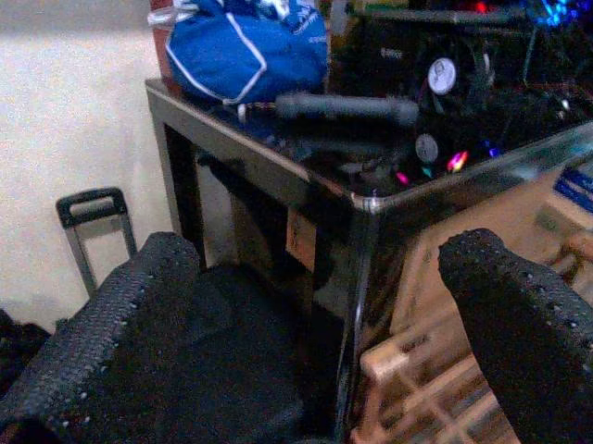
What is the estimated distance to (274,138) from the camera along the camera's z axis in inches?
18.87

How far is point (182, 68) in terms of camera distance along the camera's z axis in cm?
62.5

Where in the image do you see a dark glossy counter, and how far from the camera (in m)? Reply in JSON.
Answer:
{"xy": [279, 171], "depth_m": 0.442}

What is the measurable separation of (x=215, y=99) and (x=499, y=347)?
617mm

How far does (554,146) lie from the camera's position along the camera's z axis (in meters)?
0.51

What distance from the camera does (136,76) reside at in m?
0.85

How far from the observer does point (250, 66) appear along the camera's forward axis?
1.879 feet

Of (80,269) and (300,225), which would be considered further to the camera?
(80,269)

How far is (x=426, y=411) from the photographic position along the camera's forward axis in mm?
416

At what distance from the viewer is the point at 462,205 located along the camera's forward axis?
43.3 centimetres

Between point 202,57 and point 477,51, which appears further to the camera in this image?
point 202,57

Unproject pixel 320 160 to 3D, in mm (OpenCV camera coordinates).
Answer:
(26, -63, 419)

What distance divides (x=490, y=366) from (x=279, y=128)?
18.02 inches

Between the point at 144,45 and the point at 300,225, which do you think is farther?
the point at 144,45

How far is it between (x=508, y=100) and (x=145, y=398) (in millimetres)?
715

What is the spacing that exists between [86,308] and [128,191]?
3.139 feet

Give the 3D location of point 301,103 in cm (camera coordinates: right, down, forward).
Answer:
(0.7, -15.2, 50.1)

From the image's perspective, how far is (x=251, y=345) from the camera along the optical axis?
72.9 centimetres
